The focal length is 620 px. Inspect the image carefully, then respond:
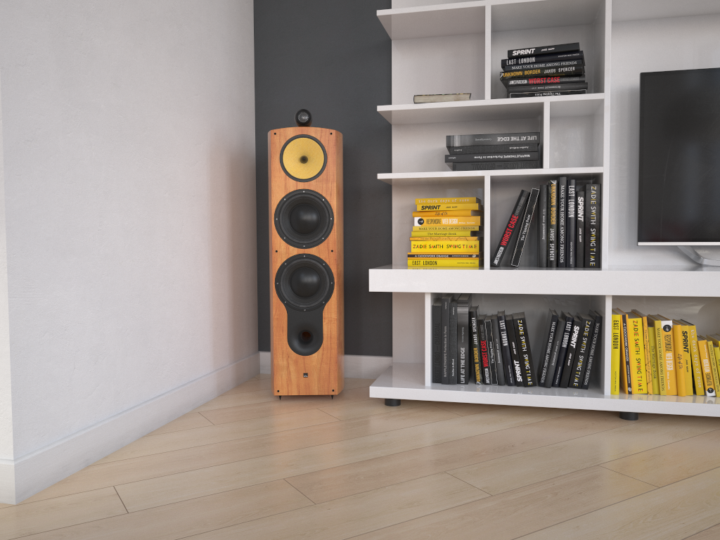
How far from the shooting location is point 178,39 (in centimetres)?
214

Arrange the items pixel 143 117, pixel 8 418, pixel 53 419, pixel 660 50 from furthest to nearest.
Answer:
pixel 660 50
pixel 143 117
pixel 53 419
pixel 8 418

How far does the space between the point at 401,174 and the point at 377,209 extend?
1.24 ft

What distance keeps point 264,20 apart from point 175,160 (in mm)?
979

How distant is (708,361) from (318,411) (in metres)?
1.32

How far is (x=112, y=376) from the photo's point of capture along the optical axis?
1804mm

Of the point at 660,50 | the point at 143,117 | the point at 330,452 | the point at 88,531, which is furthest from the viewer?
the point at 660,50

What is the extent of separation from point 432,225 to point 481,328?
437 millimetres

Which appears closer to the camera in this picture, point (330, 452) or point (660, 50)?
point (330, 452)

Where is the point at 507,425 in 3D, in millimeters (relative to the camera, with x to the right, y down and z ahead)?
(478, 504, 2025)

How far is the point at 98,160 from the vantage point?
1.73 metres

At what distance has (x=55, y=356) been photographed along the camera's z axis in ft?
5.17

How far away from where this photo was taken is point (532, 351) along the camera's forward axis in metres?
2.53

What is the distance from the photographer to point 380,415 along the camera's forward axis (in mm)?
2136

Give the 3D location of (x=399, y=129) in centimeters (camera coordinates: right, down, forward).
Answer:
(17, -59, 261)

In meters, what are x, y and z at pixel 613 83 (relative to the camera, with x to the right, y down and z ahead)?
(0.98, -0.72, 2.41)

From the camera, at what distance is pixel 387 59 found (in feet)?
8.63

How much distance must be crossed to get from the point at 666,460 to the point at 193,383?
5.02 ft

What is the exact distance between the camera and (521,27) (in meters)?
2.44

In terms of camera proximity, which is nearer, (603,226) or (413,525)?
(413,525)

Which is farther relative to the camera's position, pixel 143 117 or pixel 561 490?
pixel 143 117

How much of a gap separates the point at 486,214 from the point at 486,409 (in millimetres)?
695

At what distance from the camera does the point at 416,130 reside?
8.51 ft
